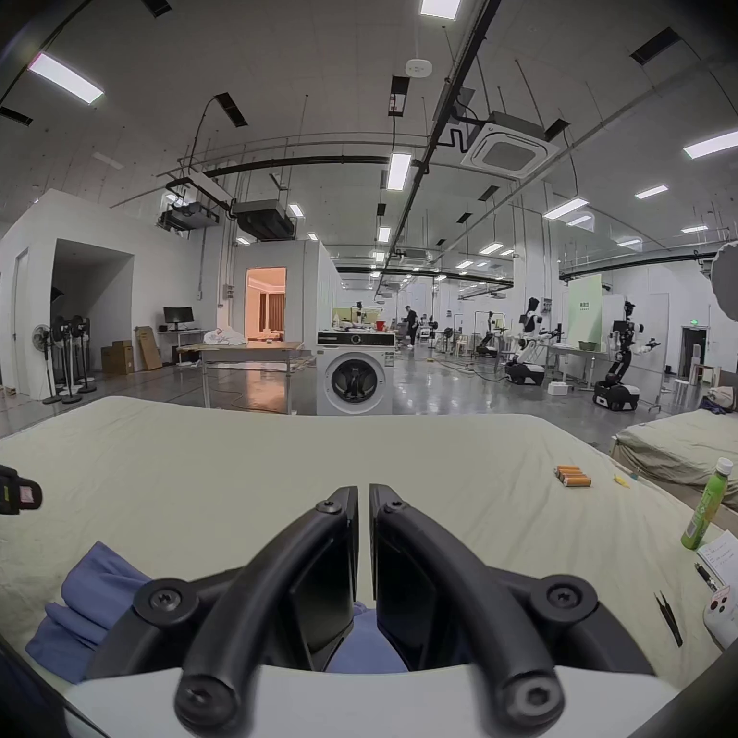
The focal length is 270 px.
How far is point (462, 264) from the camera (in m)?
7.652
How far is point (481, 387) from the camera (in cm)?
416.6
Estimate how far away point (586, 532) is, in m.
0.332
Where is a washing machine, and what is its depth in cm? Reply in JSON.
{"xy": [354, 360], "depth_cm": 201.7}
